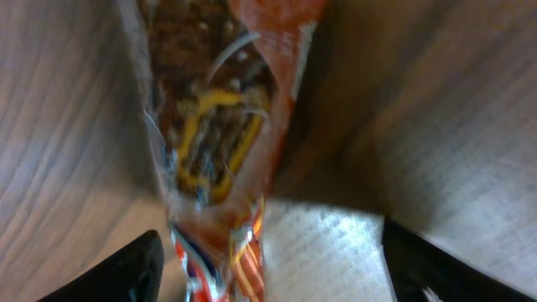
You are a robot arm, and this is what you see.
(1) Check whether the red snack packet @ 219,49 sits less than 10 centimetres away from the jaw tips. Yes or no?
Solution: Yes.
